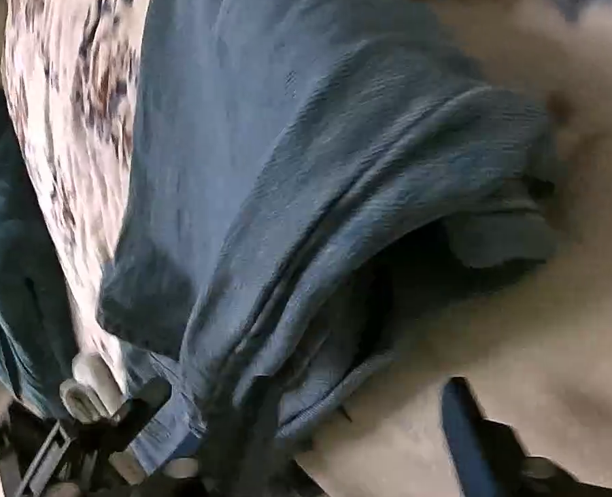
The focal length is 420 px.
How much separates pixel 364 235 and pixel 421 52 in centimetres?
4.6

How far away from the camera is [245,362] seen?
0.401 ft

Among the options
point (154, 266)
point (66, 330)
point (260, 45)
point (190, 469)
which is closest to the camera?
point (190, 469)

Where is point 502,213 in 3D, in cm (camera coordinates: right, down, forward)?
(4.6, -0.9, 9.0)

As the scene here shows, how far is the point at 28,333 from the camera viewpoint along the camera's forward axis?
77.5 cm

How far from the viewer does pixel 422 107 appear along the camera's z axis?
3.18 inches

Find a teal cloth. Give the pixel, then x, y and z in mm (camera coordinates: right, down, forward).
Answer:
(1, 240), at (-749, -36, 830)

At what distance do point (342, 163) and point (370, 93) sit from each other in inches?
0.67

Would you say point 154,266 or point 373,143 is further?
point 154,266

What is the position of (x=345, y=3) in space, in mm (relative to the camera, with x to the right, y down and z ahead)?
(8, -64, 95)

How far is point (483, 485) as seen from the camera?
0.07m

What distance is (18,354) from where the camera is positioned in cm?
78.8

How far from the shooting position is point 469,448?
8.4cm

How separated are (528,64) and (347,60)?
58 millimetres

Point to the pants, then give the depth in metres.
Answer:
(307, 145), 0.097 metres

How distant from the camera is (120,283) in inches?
8.86

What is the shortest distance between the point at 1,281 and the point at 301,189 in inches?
37.69

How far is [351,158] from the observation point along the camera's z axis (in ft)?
0.29
